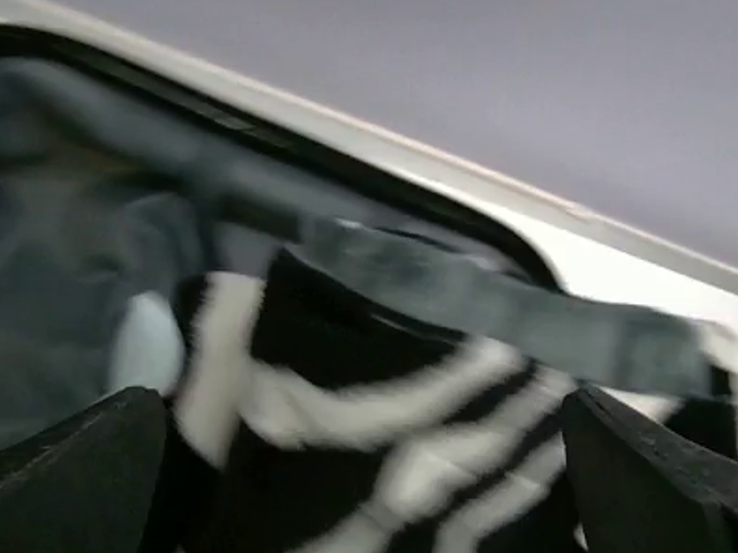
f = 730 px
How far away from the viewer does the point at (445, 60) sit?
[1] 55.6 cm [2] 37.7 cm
[1]
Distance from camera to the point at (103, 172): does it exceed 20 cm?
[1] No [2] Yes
[2]
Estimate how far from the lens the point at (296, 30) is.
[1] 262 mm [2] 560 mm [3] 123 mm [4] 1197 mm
[2]
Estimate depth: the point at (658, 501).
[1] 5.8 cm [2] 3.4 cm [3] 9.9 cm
[3]
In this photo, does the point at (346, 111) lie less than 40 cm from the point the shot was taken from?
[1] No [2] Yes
[1]
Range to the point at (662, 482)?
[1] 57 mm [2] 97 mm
[2]
